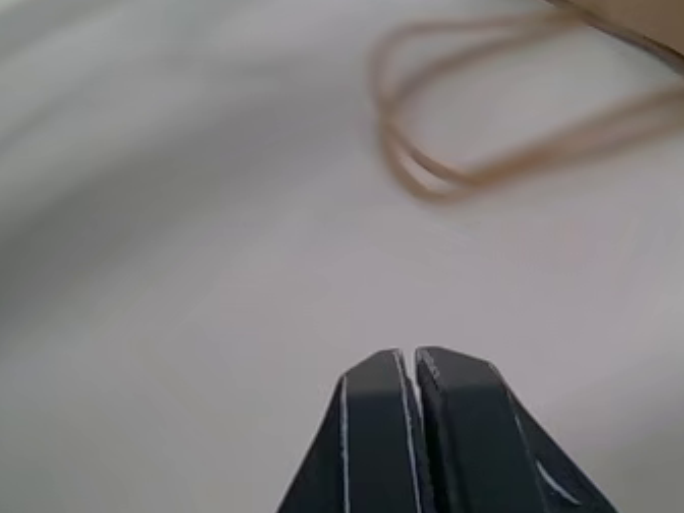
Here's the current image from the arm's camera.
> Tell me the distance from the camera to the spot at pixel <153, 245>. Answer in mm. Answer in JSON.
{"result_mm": 282}
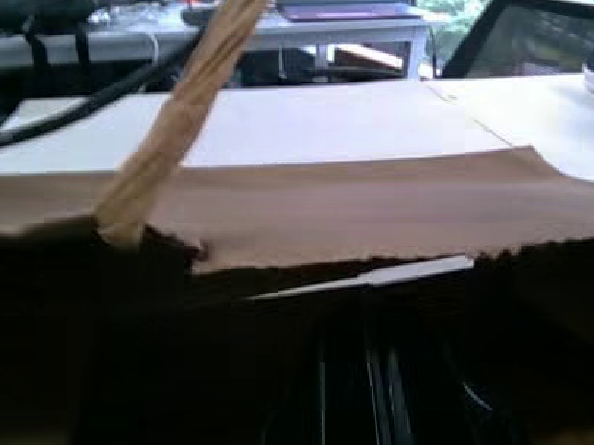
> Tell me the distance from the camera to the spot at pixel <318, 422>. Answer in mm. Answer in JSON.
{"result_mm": 69}
